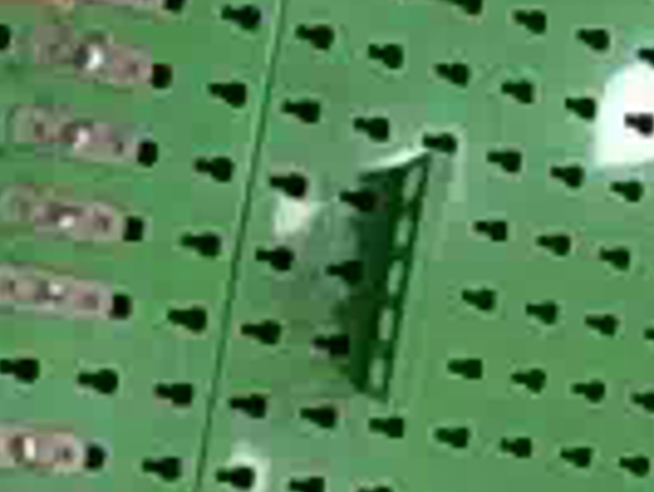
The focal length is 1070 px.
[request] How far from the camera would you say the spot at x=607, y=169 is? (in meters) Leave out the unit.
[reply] 0.813
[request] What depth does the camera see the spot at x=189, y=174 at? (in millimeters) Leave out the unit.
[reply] 739
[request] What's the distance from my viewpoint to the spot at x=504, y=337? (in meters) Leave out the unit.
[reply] 0.787
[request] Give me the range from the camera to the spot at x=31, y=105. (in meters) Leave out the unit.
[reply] 0.716
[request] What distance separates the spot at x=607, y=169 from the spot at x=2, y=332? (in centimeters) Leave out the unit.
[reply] 45.4
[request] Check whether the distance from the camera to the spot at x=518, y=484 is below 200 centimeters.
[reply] yes
